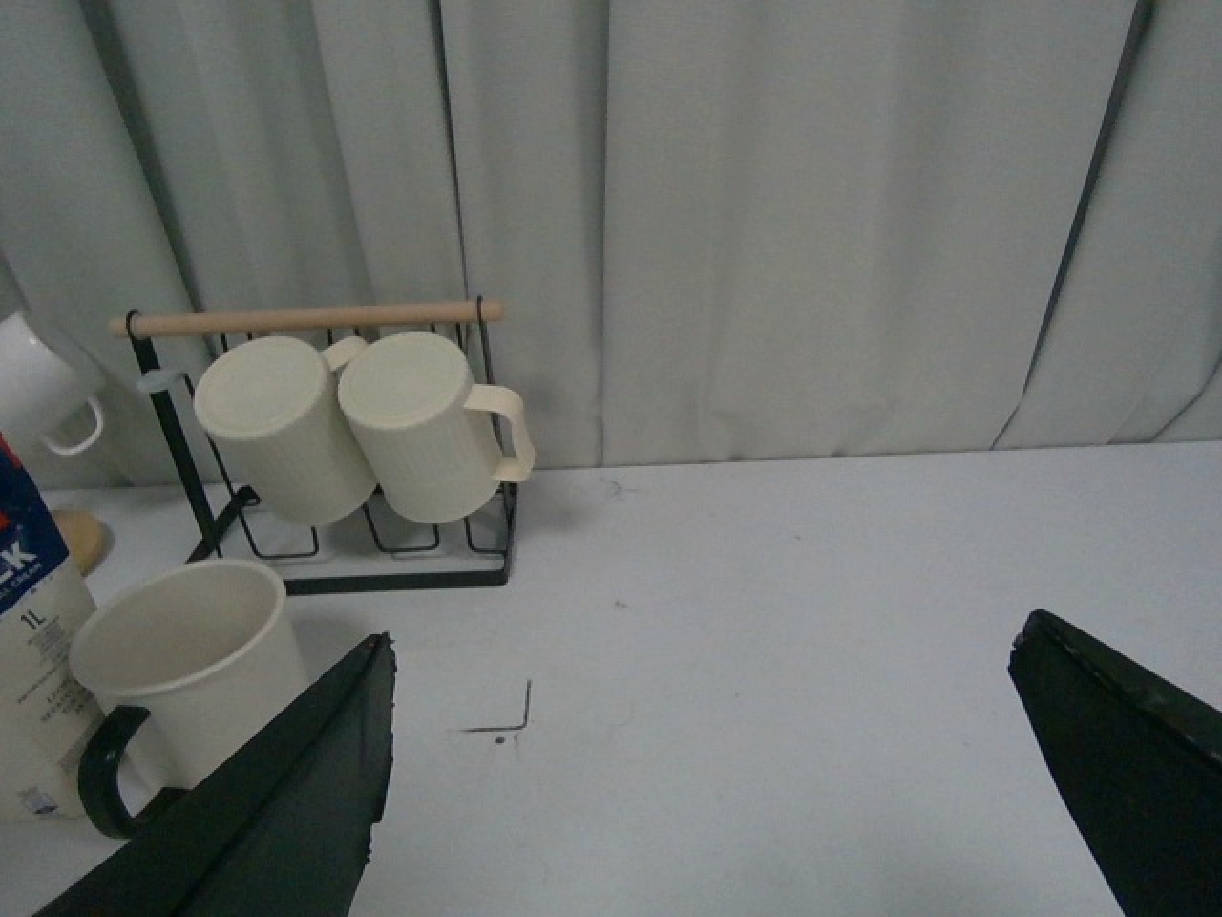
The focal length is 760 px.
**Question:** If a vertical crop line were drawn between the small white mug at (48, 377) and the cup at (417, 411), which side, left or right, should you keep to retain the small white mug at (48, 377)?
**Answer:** Left

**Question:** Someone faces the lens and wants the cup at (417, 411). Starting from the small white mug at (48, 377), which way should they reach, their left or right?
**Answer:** Left

